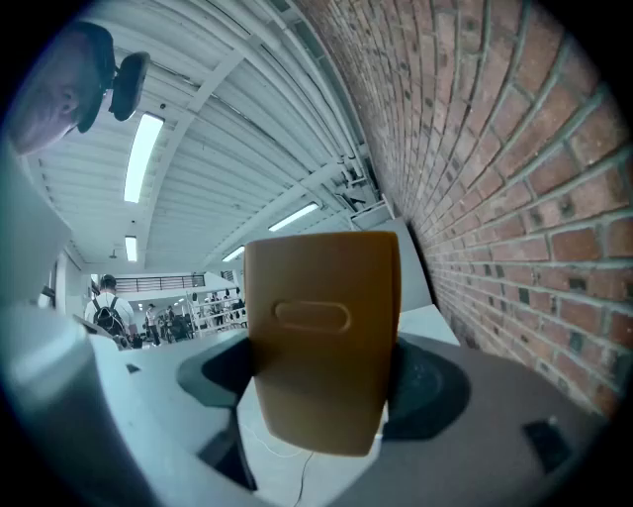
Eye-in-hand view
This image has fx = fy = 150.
- sensor-to-point at 442,246 distance: 2.5 feet
- deeper of the calculator at 321,337 and the point at 291,216: the point at 291,216
- depth of the point at 441,186: 1.7 feet
- farther target (the point at 233,294, the point at 240,227): the point at 233,294
- real distance the point at 214,219 to the point at 233,294: 10.9 feet
